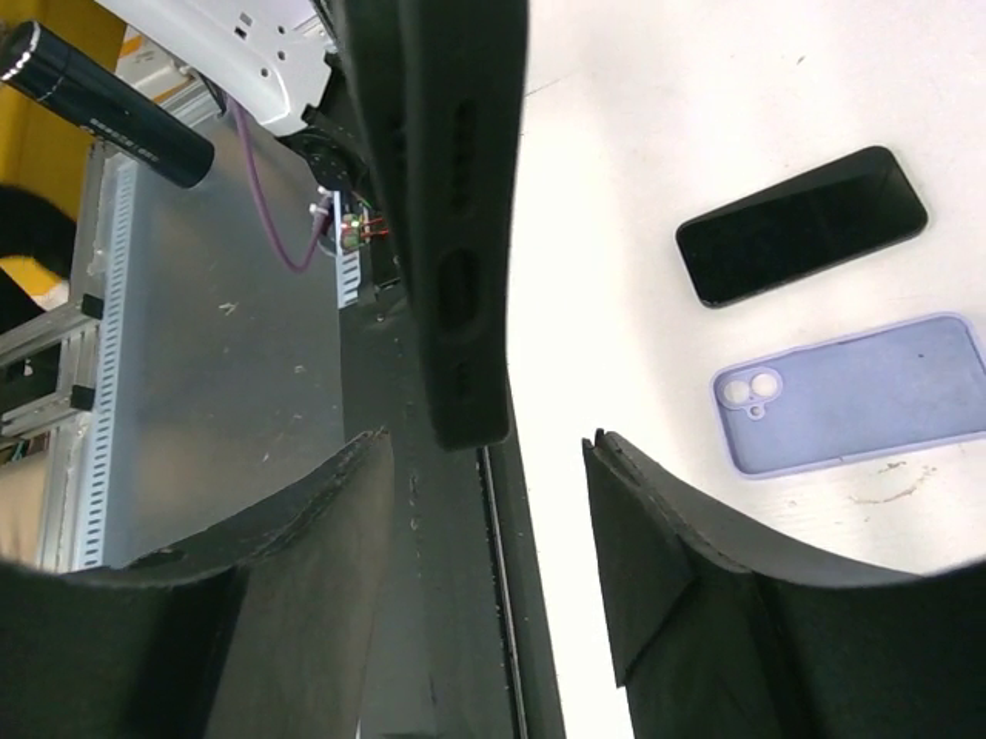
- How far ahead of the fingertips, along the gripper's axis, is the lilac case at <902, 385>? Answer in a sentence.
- The gripper's remaining advance to be level with the lilac case is 14.0 centimetres.
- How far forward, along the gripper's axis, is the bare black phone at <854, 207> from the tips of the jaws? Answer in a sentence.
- Only counting the approach direction, the bare black phone is forward of the fingertip plane by 25.1 centimetres.
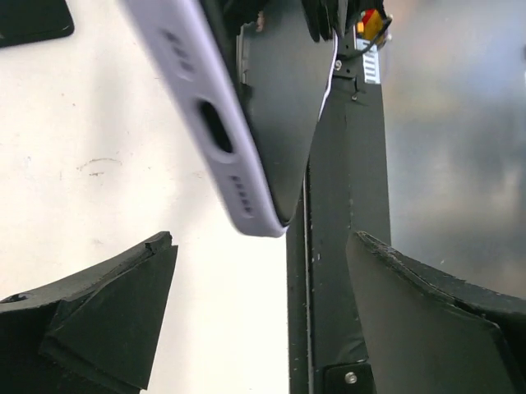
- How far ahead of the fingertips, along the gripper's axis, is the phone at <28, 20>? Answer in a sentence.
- The gripper's remaining advance to be level with the phone at <28, 20> is 30.2 centimetres.
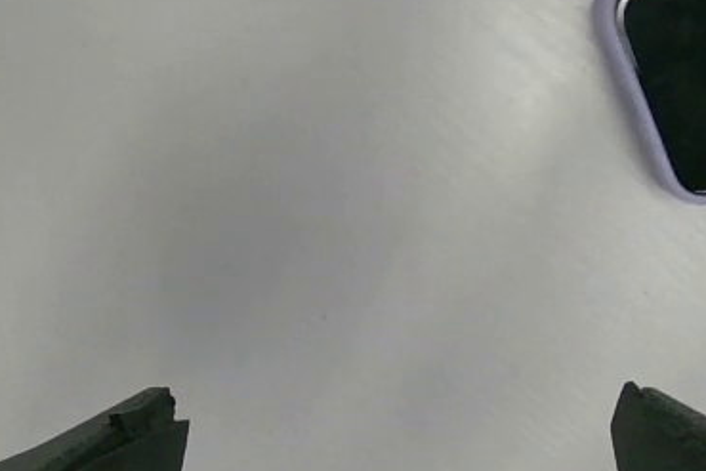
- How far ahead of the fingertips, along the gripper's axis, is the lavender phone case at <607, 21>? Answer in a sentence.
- The gripper's remaining advance to be level with the lavender phone case is 12.9 centimetres.
